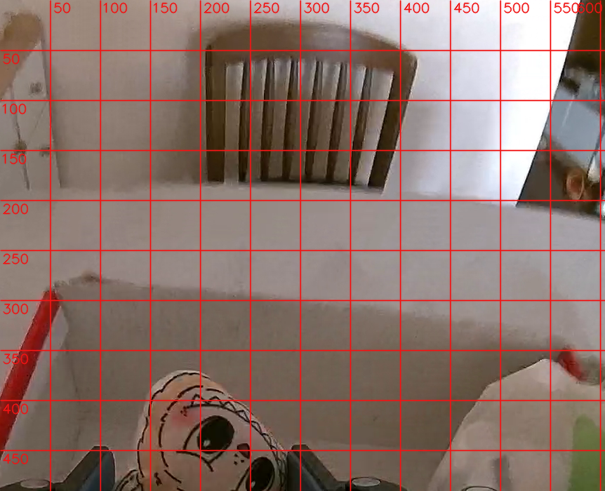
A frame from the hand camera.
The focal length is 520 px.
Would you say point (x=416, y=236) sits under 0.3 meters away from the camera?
no
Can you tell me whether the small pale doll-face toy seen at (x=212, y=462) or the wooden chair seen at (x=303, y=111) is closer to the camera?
The small pale doll-face toy seen at (x=212, y=462) and the wooden chair seen at (x=303, y=111) differ in depth, and the closer of them is the small pale doll-face toy.
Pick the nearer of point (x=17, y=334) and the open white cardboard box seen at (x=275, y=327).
In this photo, of point (x=17, y=334) and the open white cardboard box seen at (x=275, y=327), the one closer to the camera is the open white cardboard box seen at (x=275, y=327).
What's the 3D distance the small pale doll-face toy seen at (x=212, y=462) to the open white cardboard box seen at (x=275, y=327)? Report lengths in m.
The distance from the small pale doll-face toy seen at (x=212, y=462) to the open white cardboard box seen at (x=275, y=327) is 0.126 meters.
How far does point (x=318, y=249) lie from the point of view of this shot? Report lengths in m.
The estimated depth of point (x=318, y=249) from the camera is 0.437 meters.
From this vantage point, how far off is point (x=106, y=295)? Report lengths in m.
From where the picture was taken, point (x=106, y=295) is about 0.224 meters away.
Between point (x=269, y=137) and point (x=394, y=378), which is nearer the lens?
In the depth comparison of point (x=394, y=378) and point (x=269, y=137), the closer one is point (x=394, y=378).
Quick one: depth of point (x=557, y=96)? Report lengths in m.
The camera sees point (x=557, y=96) at a depth of 2.597 meters.
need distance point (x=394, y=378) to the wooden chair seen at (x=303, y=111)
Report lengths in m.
distance from point (x=394, y=378) to the wooden chair seen at (x=303, y=111) is roughly 0.859 meters
